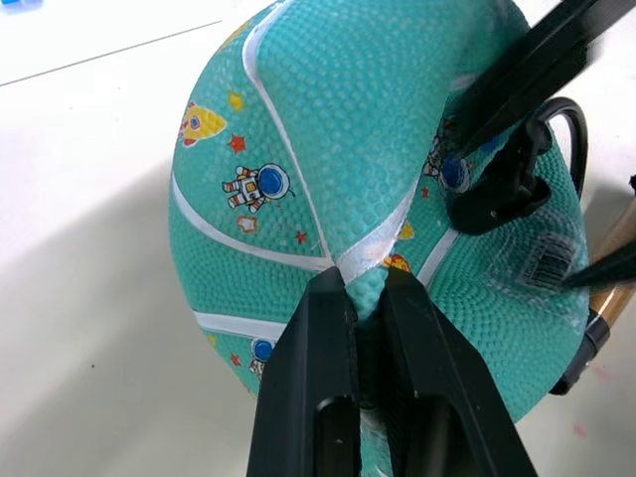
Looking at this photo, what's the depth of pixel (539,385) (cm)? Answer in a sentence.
Looking through the camera, pixel (539,385) is about 11.8 cm away.
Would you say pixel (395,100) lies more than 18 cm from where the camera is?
no
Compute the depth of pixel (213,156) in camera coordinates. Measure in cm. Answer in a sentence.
The distance from the camera to pixel (213,156) is 11.5 cm.
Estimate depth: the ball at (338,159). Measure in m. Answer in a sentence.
The ball at (338,159) lies at roughly 0.084 m from the camera.
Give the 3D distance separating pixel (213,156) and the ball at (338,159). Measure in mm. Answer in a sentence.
As the crow flies, pixel (213,156) to the ball at (338,159) is 48 mm.
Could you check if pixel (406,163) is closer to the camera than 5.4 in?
yes
